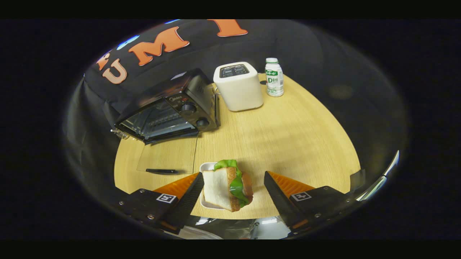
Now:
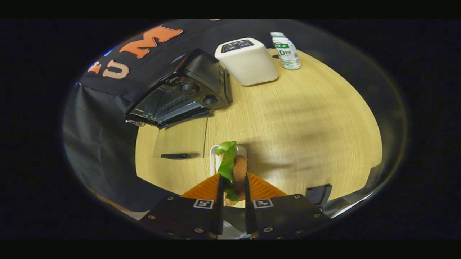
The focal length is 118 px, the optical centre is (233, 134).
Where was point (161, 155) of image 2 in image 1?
[146, 169]
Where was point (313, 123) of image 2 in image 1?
[292, 145]
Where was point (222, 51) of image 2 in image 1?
[220, 75]
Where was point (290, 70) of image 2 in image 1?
[274, 97]
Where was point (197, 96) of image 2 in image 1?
[192, 117]
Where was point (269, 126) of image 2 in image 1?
[252, 148]
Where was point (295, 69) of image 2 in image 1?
[277, 96]
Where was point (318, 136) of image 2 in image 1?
[296, 155]
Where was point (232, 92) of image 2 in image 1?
[220, 116]
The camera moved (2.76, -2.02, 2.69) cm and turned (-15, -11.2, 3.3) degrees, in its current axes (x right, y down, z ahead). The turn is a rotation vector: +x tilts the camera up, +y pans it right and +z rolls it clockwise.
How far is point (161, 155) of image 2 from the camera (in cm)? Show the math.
Match in image 1: (146, 169)
Lens distortion: too large to triangulate
Estimated depth ≈ 39.2 cm
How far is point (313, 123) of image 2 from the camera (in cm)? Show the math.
Match in image 1: (292, 145)
Lens distortion: too large to triangulate
Estimated depth ≈ 22.2 cm
